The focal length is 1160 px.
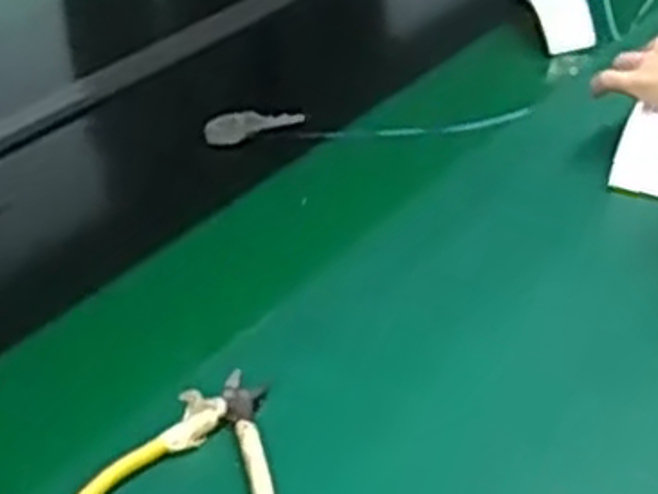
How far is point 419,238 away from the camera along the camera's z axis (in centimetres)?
84.6

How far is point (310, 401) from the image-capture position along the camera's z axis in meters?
0.685

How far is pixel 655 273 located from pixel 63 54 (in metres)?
1.192

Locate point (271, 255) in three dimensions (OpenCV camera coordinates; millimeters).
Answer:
(-41, 6, 817)

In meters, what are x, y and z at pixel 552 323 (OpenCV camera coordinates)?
(0.143, 0.049, 0.759)

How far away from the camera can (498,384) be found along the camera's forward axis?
2.321ft

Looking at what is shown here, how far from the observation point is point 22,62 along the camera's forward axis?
174.2cm

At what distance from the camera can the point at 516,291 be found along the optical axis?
792 millimetres

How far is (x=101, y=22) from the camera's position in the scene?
1812 millimetres

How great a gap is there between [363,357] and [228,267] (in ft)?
0.418

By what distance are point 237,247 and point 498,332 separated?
19.3 cm

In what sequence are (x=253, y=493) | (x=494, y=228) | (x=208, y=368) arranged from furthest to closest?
1. (x=494, y=228)
2. (x=208, y=368)
3. (x=253, y=493)

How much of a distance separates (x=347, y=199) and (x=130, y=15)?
3.444ft

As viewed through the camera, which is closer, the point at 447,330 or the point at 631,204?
the point at 447,330

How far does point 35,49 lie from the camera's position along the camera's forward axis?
174.2cm

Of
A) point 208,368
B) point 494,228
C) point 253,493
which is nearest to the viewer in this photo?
point 253,493

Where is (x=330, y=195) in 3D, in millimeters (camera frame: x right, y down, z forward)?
(1, -40, 899)

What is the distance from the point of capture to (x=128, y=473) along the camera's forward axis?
0.630m

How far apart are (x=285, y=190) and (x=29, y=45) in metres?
0.965

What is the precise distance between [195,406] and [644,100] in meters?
0.438

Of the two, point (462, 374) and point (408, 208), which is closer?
point (462, 374)

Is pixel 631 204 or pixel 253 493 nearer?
pixel 253 493

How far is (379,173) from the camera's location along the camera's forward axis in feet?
3.066
